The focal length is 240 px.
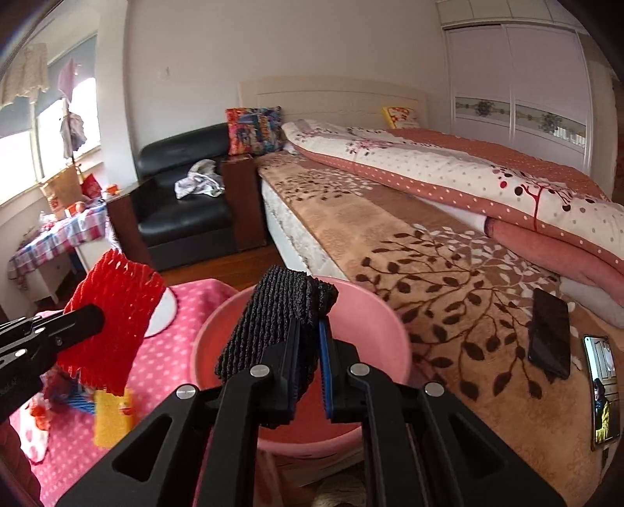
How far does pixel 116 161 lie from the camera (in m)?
1.309

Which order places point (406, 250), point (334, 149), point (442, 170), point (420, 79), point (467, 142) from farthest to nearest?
point (420, 79) → point (467, 142) → point (334, 149) → point (442, 170) → point (406, 250)

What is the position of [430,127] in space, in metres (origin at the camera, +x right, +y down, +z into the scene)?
(1.309, -1.492, 2.064)

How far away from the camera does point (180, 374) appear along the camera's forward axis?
0.228 meters

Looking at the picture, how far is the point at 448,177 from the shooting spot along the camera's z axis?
0.423 meters

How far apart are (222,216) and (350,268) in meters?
1.032

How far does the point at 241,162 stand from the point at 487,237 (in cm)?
115.2

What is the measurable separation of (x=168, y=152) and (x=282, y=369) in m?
1.859

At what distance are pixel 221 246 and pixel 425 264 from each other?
1221 millimetres

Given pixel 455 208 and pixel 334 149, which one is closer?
pixel 455 208

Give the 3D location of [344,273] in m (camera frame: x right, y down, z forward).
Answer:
(0.060, 0.016, 0.423)

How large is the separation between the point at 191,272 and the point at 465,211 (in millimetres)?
1351

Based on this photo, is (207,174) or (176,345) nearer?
(176,345)

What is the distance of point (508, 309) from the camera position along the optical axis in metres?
0.237

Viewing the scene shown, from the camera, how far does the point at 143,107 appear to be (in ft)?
4.086

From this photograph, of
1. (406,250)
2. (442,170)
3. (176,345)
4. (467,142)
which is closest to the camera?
(176,345)

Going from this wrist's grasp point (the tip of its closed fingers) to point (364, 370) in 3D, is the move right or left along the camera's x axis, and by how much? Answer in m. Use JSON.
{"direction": "right", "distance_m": 0.018}

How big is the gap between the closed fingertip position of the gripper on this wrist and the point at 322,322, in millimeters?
15

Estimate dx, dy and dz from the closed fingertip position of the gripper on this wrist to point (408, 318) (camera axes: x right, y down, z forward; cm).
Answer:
(12.6, 3.2, 15.8)

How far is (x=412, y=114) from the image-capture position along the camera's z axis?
176.0 cm

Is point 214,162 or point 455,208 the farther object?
point 214,162

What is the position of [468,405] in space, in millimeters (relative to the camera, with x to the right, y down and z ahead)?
(163, 145, 176)

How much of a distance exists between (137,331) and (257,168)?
4.184ft

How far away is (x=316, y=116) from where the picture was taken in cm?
164.6

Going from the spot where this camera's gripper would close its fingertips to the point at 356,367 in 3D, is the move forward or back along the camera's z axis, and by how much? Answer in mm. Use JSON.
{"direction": "back", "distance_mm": 48}

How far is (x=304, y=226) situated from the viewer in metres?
0.612

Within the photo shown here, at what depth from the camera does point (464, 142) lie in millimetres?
1190
